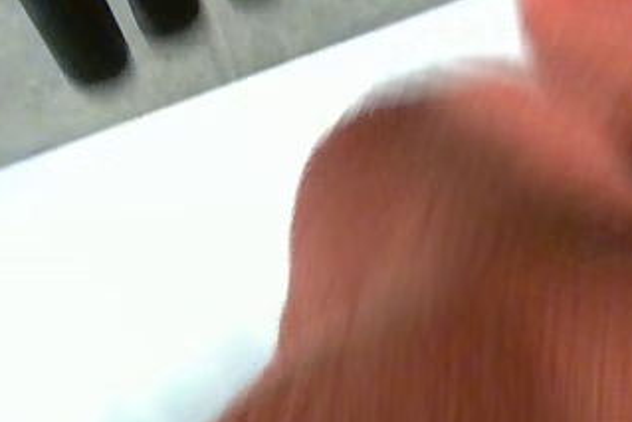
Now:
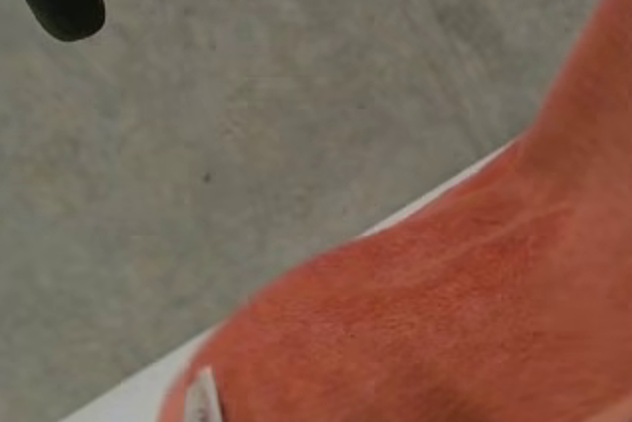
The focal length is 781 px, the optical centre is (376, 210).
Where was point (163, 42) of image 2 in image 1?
out of view
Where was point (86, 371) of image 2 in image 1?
out of view
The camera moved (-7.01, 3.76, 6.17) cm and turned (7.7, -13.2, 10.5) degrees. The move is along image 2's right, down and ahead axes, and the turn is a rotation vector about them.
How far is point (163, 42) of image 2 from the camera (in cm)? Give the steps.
Match in image 1: out of view, so can't triangulate
Estimated depth ≈ 56.6 cm
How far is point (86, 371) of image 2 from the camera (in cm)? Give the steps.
Match in image 1: out of view, so can't triangulate
Estimated depth ≈ 58.3 cm
